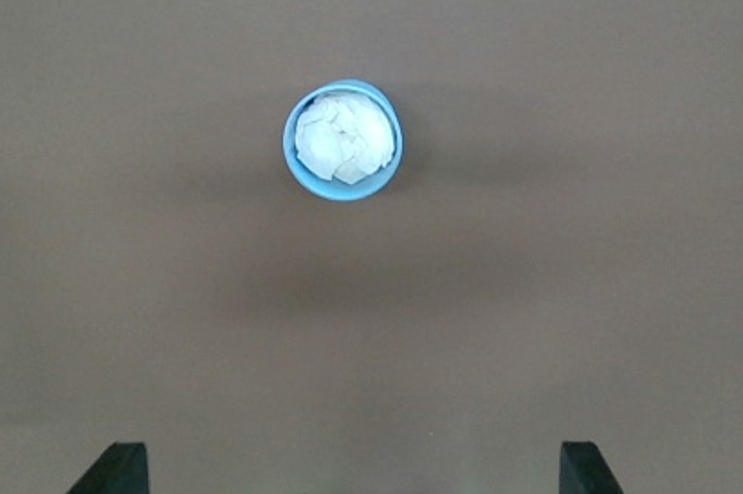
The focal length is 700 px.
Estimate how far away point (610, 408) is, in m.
0.643
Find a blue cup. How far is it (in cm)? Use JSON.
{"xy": [332, 190], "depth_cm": 48.5}
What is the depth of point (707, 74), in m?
0.553
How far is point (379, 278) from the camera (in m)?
0.605
